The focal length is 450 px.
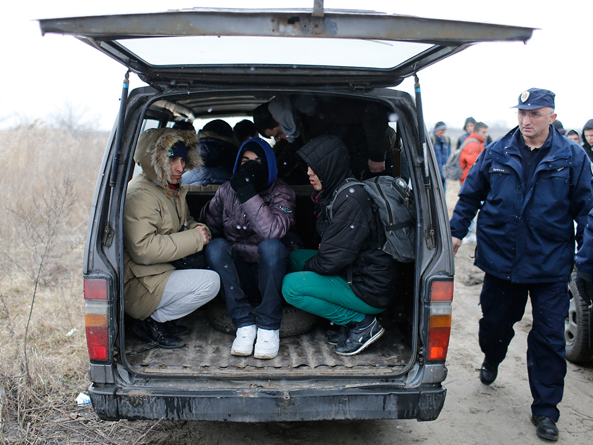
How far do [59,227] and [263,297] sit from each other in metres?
3.36

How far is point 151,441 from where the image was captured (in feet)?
8.76

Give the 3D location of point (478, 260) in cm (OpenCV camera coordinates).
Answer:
(125, 26, 314)

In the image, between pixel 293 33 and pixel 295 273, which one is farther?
pixel 295 273

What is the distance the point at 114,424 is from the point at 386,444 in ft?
5.52

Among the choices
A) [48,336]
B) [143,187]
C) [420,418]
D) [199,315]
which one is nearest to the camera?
[420,418]

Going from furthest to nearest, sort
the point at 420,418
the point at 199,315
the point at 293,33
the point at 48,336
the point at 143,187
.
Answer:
the point at 48,336 > the point at 199,315 > the point at 143,187 > the point at 420,418 > the point at 293,33

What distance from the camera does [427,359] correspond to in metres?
2.31

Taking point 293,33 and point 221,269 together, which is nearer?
point 293,33

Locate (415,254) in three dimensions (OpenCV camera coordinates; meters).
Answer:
(0.67, 0.18, 2.55)

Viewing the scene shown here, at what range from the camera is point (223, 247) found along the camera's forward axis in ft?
9.82

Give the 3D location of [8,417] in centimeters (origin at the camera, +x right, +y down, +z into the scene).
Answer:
(-178, 120, 276)

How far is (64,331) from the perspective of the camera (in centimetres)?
401

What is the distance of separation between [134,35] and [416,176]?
155 centimetres

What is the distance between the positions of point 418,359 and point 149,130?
210 cm

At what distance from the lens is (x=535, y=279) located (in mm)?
2875

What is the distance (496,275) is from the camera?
301cm

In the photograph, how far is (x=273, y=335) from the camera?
2.71 m

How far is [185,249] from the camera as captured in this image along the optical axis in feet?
9.04

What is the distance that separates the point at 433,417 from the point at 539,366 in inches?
44.1

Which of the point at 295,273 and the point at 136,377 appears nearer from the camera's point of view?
the point at 136,377

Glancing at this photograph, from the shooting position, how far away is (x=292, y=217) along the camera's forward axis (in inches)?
124

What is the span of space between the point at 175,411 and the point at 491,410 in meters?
2.21
